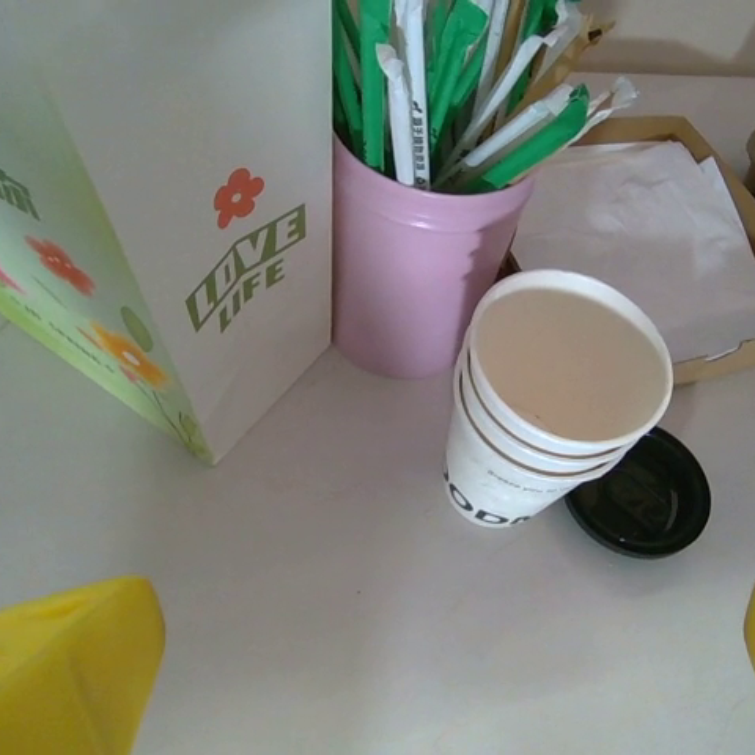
fingertip-nearest of the cup seen at x=419, y=255, the printed paper bag seen at x=136, y=148:
The printed paper bag.
the black lid seen at x=647, y=510 side-to-side offset relative to the gripper:
12.1 cm right.
jaw tips to the black lid seen at x=647, y=510 forward along the gripper's pointing direction:
23.5 cm.
